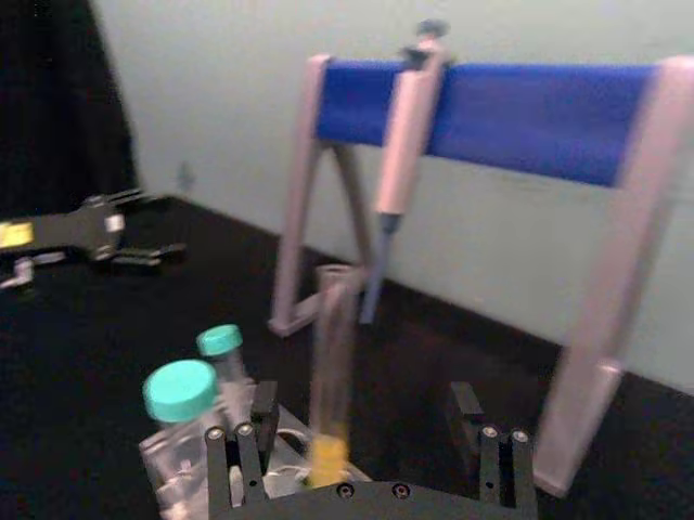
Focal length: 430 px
Query: Give me the range from the camera to pixel (518, 155). Answer in a sentence.
Result: The photo places pixel (518, 155) at a depth of 28 cm.
Query: How far off is the tube at (331, 356) from whoever took this picture? Answer in a sentence.
Result: The camera sees the tube at (331, 356) at a depth of 21 cm.
